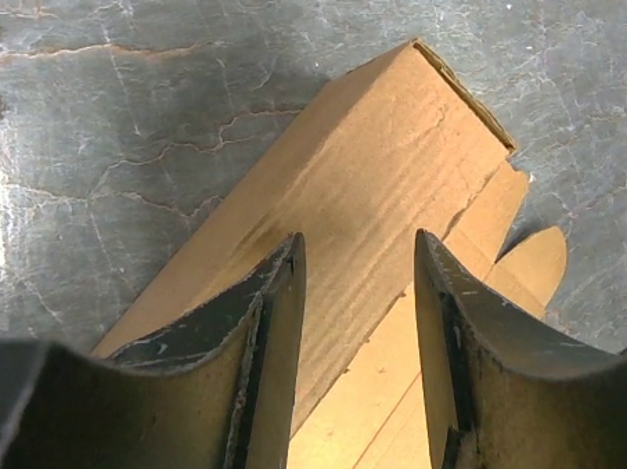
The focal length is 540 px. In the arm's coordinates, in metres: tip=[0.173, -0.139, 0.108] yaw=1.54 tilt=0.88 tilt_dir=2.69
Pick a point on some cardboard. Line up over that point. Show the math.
Cardboard: at (392, 155)
Where the gripper would land: (338, 240)
Gap right in the image ≈ 0.017 m
Gap up in the image ≈ 0.025 m
Image right, in the arm's axes = (cos(yaw), sin(yaw)) = (cos(1.54), sin(1.54)) = (0.031, 1.000)
Image up, in the arm's axes = (-sin(yaw), cos(yaw)) = (-1.000, 0.031)
Move = gap right × image right + gap up × image up = 0.017 × (0.031, 1.000) + 0.025 × (-1.000, 0.031) = (-0.024, 0.018) m
New position = tip + move = (0.173, -0.139) + (-0.024, 0.018) = (0.149, -0.121) m
Length of the move = √((-0.024)² + 0.018²) = 0.030 m
Already lined up (within 0.02 m)? 0.030 ≥ 0.02, so no
